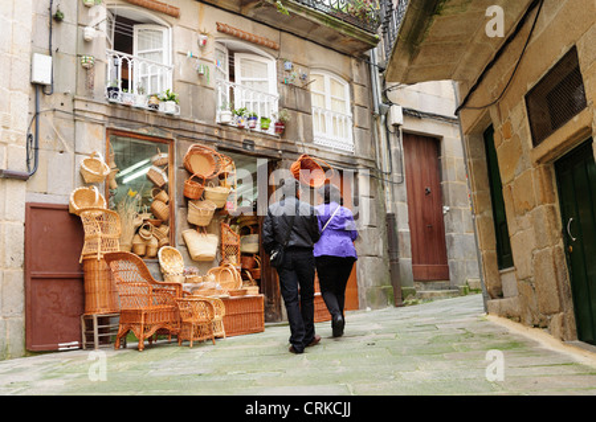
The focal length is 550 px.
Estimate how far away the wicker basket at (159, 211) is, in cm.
832.0
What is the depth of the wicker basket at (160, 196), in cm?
843.8
